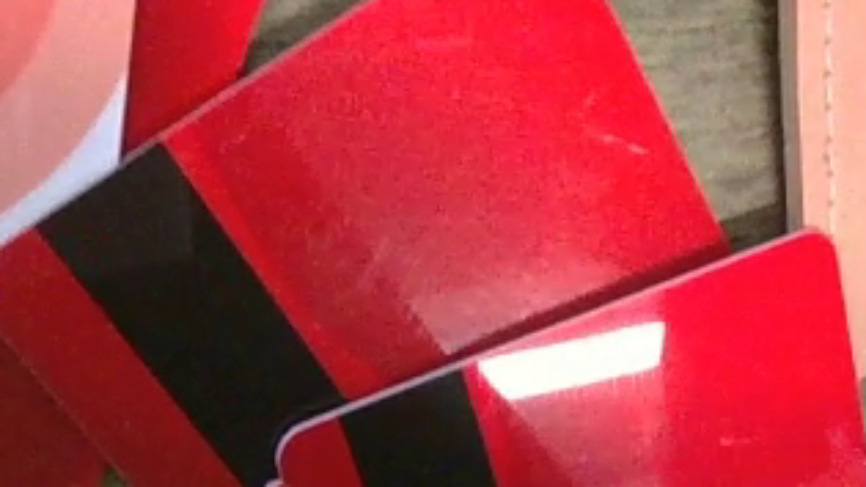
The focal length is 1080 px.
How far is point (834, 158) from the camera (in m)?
0.098
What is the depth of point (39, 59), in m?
0.076
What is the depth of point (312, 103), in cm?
8.4
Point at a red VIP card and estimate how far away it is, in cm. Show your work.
Position in the image: (446, 174)
Edges: (107, 457), (623, 33)
Apparent size = √((623 - 107)² + (457 - 33)²) = 668 px
Actual size ≈ 5.4 cm
Distance = focal length × actual size / apparent size = 1080 × 5.4 / 668 = 8.7 cm
